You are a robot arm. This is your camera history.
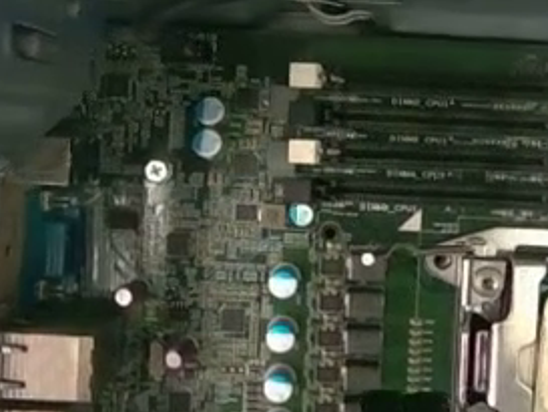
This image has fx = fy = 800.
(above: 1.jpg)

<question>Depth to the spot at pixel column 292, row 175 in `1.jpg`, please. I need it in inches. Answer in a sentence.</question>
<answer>The camera is 8.9 inches from the spot at pixel column 292, row 175 in `1.jpg`.</answer>
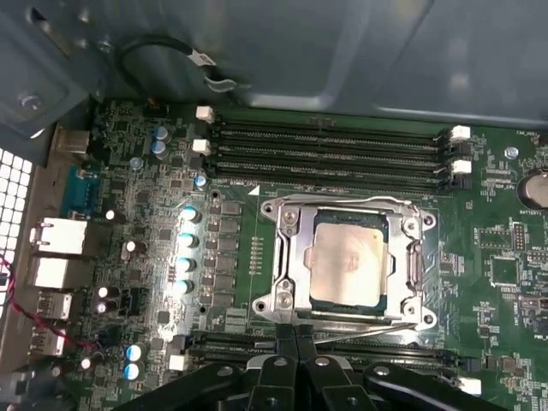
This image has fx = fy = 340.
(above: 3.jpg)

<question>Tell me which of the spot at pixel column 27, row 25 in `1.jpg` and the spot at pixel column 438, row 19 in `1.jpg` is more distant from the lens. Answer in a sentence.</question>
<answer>It would be the spot at pixel column 438, row 19 in `1.jpg`.</answer>
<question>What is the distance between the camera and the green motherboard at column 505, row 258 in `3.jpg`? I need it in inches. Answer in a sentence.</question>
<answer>The depth is 7.7 inches.</answer>
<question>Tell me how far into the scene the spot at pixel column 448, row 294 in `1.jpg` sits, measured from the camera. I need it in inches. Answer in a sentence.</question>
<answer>I'd say 9.0 inches.</answer>
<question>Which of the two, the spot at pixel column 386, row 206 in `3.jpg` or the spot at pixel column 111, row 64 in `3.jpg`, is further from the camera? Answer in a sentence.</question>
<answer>I think the spot at pixel column 386, row 206 in `3.jpg`.</answer>
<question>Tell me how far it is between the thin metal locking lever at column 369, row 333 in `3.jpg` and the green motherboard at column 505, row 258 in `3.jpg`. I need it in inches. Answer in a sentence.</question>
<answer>My estimate is 3.6 inches.</answer>
